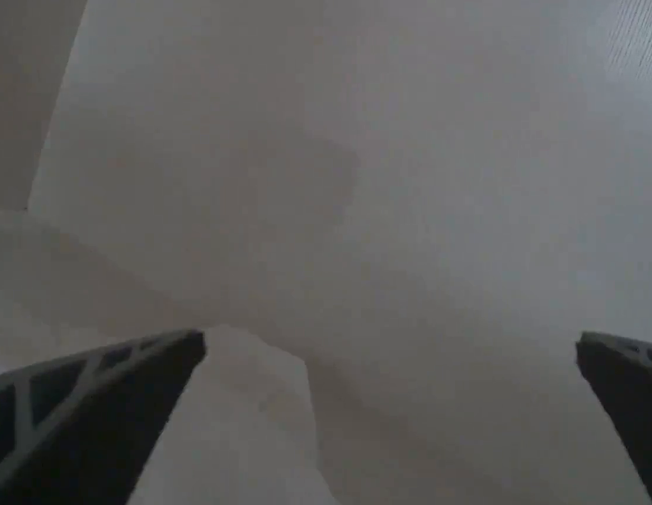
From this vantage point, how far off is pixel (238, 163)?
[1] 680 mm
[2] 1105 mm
[1] 680 mm
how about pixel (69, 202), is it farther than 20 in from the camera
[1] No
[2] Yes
[2] Yes
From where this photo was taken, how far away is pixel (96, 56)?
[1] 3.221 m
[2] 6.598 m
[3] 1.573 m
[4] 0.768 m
[4] 0.768 m
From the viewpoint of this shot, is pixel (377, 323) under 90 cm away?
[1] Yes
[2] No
[1] Yes
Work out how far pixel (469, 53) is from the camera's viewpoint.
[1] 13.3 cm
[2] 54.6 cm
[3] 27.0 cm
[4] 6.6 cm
[2] 54.6 cm
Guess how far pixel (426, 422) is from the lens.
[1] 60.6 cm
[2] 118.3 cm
[1] 60.6 cm
